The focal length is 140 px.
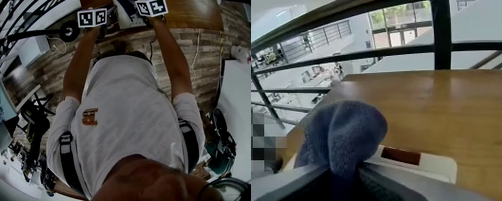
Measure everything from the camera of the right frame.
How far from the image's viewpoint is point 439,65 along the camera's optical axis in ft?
1.699

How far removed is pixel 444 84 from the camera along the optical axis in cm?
37.3

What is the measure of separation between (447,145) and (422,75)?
0.833 ft

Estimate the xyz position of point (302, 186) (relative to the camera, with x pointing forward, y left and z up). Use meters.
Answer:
(0.066, 0.038, -0.049)

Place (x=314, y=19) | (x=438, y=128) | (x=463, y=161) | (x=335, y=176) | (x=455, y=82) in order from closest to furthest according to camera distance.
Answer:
(x=335, y=176) → (x=463, y=161) → (x=438, y=128) → (x=455, y=82) → (x=314, y=19)

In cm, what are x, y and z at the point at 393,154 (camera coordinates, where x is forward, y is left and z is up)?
(14.9, -1.9, -5.6)

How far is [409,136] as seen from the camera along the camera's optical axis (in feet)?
0.838

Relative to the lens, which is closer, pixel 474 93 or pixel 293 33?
pixel 474 93

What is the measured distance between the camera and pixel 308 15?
0.517m

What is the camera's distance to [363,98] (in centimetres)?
38.1

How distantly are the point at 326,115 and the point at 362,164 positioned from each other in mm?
48

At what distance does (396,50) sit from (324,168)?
515 millimetres

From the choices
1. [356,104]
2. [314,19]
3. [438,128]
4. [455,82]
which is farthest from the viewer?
[314,19]

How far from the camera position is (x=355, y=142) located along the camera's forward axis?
104 millimetres

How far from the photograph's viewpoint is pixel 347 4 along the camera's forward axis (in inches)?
17.92

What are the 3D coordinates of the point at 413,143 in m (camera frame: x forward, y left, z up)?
(0.242, -0.063, -0.072)

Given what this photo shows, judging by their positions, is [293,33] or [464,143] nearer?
[464,143]

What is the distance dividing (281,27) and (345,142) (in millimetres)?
792

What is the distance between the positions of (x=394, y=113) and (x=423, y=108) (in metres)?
0.062

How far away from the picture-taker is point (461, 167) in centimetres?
19.2

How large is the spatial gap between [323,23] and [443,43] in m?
0.475

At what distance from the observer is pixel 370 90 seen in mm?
407

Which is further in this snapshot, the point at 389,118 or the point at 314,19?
the point at 314,19
